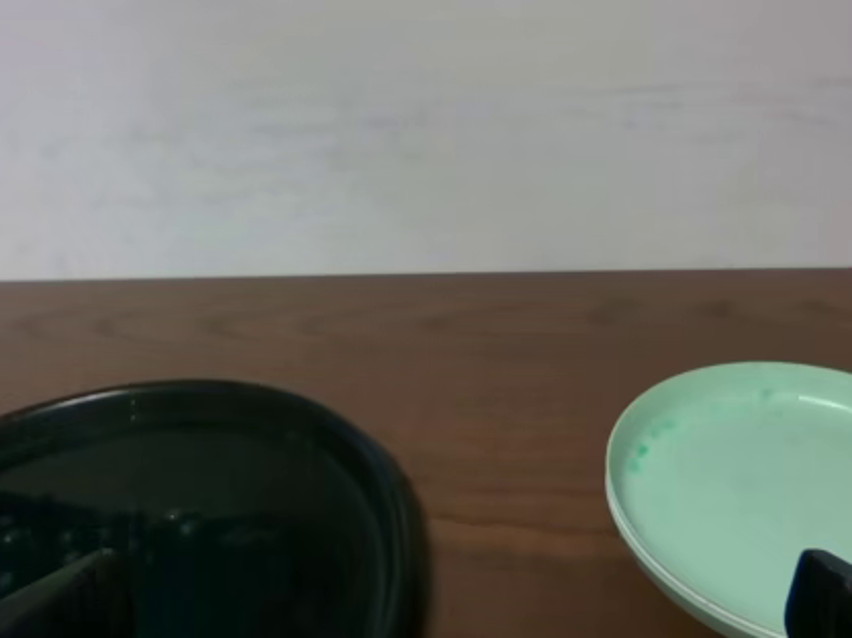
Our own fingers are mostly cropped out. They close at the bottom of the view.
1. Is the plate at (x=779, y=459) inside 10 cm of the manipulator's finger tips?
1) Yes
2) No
2)
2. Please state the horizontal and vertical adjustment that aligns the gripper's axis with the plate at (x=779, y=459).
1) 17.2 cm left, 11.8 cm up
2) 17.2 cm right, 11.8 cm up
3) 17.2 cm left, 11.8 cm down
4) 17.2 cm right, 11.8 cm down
4)
